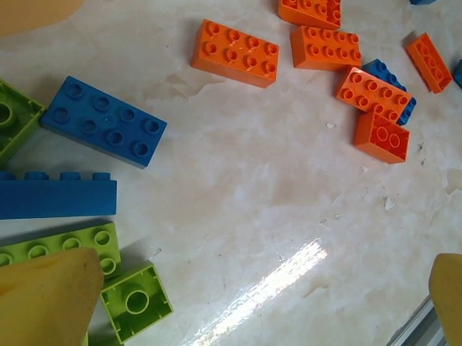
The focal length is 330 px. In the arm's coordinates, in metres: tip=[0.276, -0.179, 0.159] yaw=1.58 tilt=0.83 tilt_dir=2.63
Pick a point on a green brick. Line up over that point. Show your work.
Green brick: at (135, 300)
Spot straight below the gripper: (161, 243)
Offset right in the image ≈ -0.015 m
Offset up in the image ≈ -0.031 m
Image right, in the arm's axes = (cos(yaw), sin(yaw)) = (cos(1.58), sin(1.58)) = (-0.009, 1.000)
Image up, in the arm's axes = (-sin(yaw), cos(yaw)) = (-1.000, -0.009)
Move = offset right × image right + offset up × image up = -0.015 × (-0.009, 1.000) + (-0.031) × (-1.000, -0.009) = (0.031, -0.015) m
Target = tip + move = (0.276, -0.179) + (0.031, -0.015) = (0.307, -0.194) m
Length of the move = √(0.031² + (-0.015)²) = 0.034 m
Lined up before moving (within 0.02 m)? 0.034 ≥ 0.02, so no
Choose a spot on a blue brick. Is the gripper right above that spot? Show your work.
Blue brick: at (36, 196)
Spot straight below the gripper: (161, 243)
Offset right in the image ≈ -0.071 m
Offset up in the image ≈ 0.026 m
Image right, in the arm's axes = (cos(yaw), sin(yaw)) = (cos(1.58), sin(1.58)) = (-0.009, 1.000)
Image up, in the arm's axes = (-sin(yaw), cos(yaw)) = (-1.000, -0.009)
Move = offset right × image right + offset up × image up = -0.071 × (-0.009, 1.000) + 0.026 × (-1.000, -0.009) = (-0.025, -0.071) m
Target = tip + move = (0.276, -0.179) + (-0.025, -0.071) = (0.251, -0.250) m
Length of the move = √((-0.025)² + (-0.071)²) = 0.075 m
Lined up (within 0.02 m)? 0.075 ≥ 0.02, so no
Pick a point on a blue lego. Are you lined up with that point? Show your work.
Blue lego: at (82, 114)
Spot straight below the gripper: (161, 243)
Offset right in the image ≈ -0.055 m
Offset up in the image ≈ 0.076 m
Image right, in the arm's axes = (cos(yaw), sin(yaw)) = (cos(1.58), sin(1.58)) = (-0.009, 1.000)
Image up, in the arm's axes = (-sin(yaw), cos(yaw)) = (-1.000, -0.009)
Move = offset right × image right + offset up × image up = -0.055 × (-0.009, 1.000) + 0.076 × (-1.000, -0.009) = (-0.076, -0.056) m
Target = tip + move = (0.276, -0.179) + (-0.076, -0.056) = (0.200, -0.235) m
Length of the move = √((-0.076)² + (-0.056)²) = 0.094 m
Lined up (within 0.02 m)? 0.094 ≥ 0.02, so no
